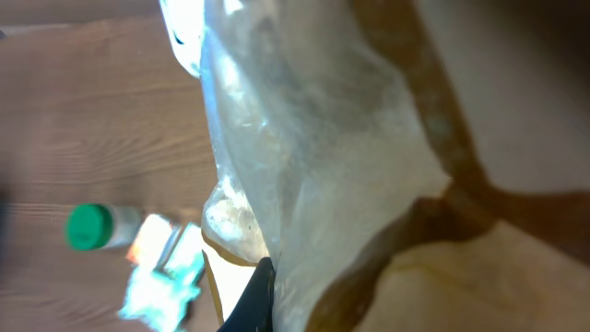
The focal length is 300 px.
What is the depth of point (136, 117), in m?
0.537
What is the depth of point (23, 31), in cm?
66.9
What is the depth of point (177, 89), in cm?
52.2
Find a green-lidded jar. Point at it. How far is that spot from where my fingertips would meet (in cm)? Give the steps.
Where the fingertips would meet: at (291, 274), depth ≈ 9.5 cm
Green-lidded jar: at (103, 225), depth ≈ 41.8 cm
Ahead = object depth - fingertip depth = 41.8 - 9.5 = 32.3 cm
Right of the fingertips ≈ -26.6 cm
Down from the fingertips ≈ 5.1 cm
Distance = √(ahead² + right² + down²) = √(32.3² + (-26.6)² + 5.1²) = 42.2 cm
